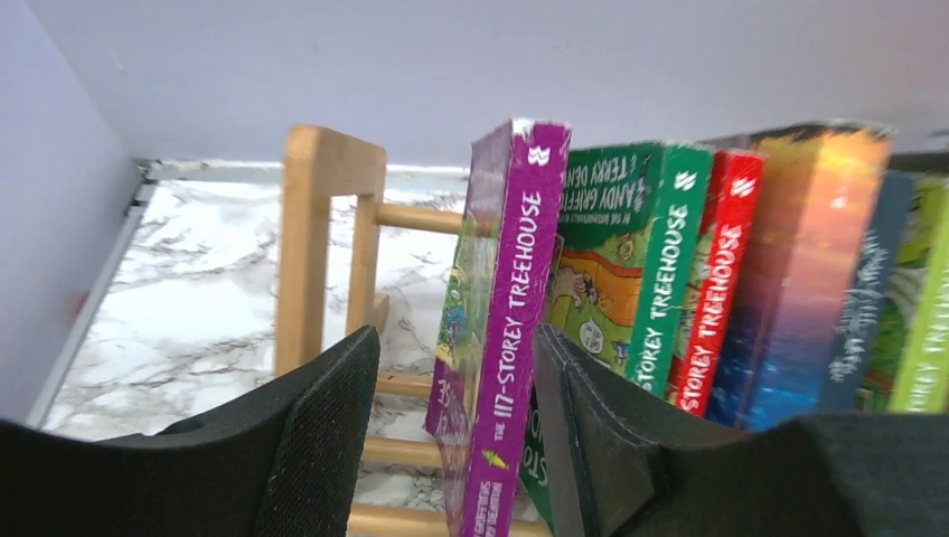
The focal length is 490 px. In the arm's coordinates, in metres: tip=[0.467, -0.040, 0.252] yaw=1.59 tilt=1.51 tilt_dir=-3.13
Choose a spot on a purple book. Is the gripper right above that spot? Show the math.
Purple book: at (476, 420)
Where the gripper would land: (431, 499)
Error right in the picture ≈ 0.013 m
Error up in the picture ≈ -0.001 m
Picture right, in the arm's axes = (cos(yaw), sin(yaw)) = (cos(1.59), sin(1.59)) = (-0.019, 1.000)
Picture up, in the arm's axes = (-sin(yaw), cos(yaw)) = (-1.000, -0.019)
Move = error right × picture right + error up × picture up = 0.013 × (-0.019, 1.000) + (-0.001) × (-1.000, -0.019) = (0.001, 0.013) m
Goal = tip + move = (0.467, -0.040) + (0.001, 0.013) = (0.468, -0.027) m
Length of the move = √(0.001² + 0.013²) = 0.013 m
Lined up (within 0.02 m)? 0.013 < 0.02, so yes
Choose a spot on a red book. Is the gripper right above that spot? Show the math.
Red book: at (730, 201)
Where the gripper would land: (431, 499)
Error right in the picture ≈ 0.106 m
Error up in the picture ≈ 0.061 m
Picture right, in the arm's axes = (cos(yaw), sin(yaw)) = (cos(1.59), sin(1.59)) = (-0.019, 1.000)
Picture up, in the arm's axes = (-sin(yaw), cos(yaw)) = (-1.000, -0.019)
Move = error right × picture right + error up × picture up = 0.106 × (-0.019, 1.000) + 0.061 × (-1.000, -0.019) = (-0.063, 0.105) m
Goal = tip + move = (0.467, -0.040) + (-0.063, 0.105) = (0.404, 0.065) m
Length of the move = √((-0.063)² + 0.105²) = 0.122 m
Lined up (within 0.02 m)? 0.122 ≥ 0.02, so no
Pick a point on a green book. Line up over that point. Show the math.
Green book: at (637, 184)
Where the gripper would land: (431, 499)
Error right in the picture ≈ 0.073 m
Error up in the picture ≈ 0.075 m
Picture right, in the arm's axes = (cos(yaw), sin(yaw)) = (cos(1.59), sin(1.59)) = (-0.019, 1.000)
Picture up, in the arm's axes = (-sin(yaw), cos(yaw)) = (-1.000, -0.019)
Move = error right × picture right + error up × picture up = 0.073 × (-0.019, 1.000) + 0.075 × (-1.000, -0.019) = (-0.076, 0.072) m
Goal = tip + move = (0.467, -0.040) + (-0.076, 0.072) = (0.391, 0.032) m
Length of the move = √((-0.076)² + 0.072²) = 0.105 m
Lined up before moving (within 0.02 m)? 0.105 ≥ 0.02, so no
